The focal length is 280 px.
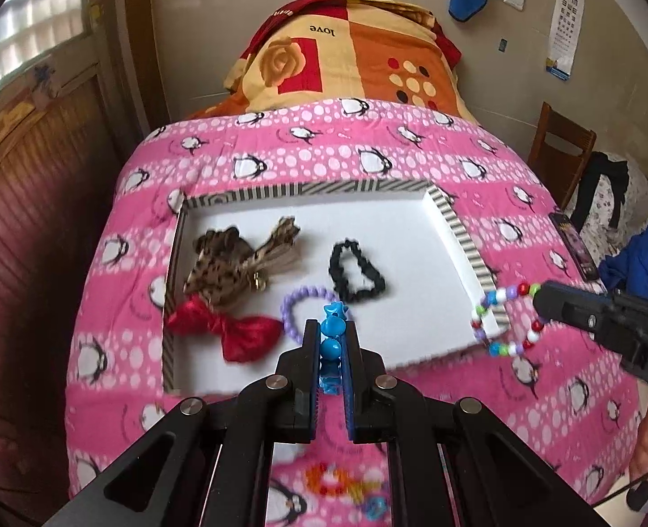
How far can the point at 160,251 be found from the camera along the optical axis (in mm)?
290

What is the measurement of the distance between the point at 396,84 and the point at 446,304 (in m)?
0.47

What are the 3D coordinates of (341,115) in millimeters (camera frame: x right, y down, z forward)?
(31, -263, 441)

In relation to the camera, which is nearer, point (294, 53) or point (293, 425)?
point (293, 425)

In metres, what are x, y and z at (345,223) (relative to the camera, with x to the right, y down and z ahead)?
(0.026, -0.049, 0.336)

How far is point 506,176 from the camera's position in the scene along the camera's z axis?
429mm

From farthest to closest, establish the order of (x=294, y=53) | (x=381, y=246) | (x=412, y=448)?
(x=294, y=53), (x=381, y=246), (x=412, y=448)

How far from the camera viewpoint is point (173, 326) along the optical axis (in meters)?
0.21

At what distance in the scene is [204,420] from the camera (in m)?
0.06

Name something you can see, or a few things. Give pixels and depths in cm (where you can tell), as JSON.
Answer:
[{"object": "black scrunchie", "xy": [353, 271], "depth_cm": 29.7}, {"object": "quilt", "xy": [375, 158], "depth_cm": 41.0}, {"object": "multicoloured bead bracelet", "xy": [509, 320]}, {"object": "blue bead bracelet", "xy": [331, 329]}, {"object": "leopard-print bow", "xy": [237, 258]}, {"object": "red bow", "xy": [237, 329], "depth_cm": 23.3}]

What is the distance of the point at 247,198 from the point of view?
321 mm

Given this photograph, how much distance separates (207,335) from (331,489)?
0.588ft

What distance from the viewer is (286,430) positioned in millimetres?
67

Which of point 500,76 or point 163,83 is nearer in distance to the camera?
point 163,83

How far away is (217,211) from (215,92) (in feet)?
1.78

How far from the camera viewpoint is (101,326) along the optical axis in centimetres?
22.4

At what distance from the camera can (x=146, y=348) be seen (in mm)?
224

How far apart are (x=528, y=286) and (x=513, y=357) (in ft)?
0.58
